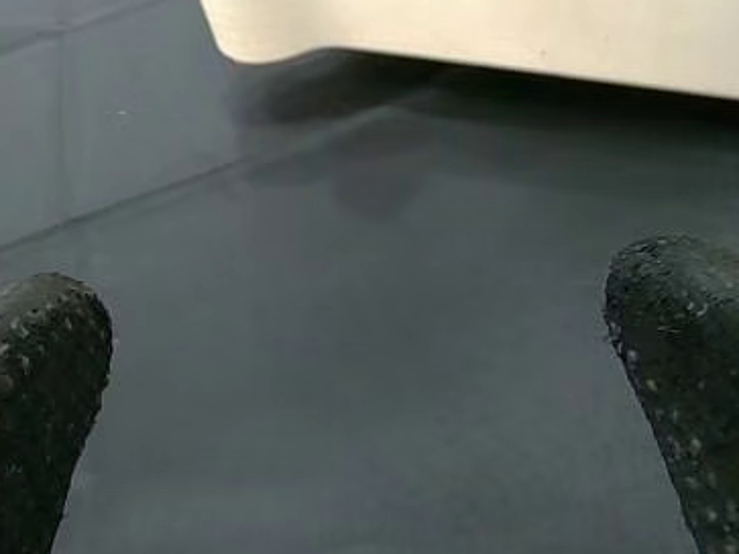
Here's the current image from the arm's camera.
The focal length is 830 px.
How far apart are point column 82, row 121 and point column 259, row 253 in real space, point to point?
5.5 inches
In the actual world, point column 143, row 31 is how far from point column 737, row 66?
10.9 inches
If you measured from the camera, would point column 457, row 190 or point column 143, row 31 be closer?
Point column 457, row 190
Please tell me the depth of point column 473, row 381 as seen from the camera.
7.9 inches
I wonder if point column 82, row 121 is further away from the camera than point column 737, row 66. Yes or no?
Yes
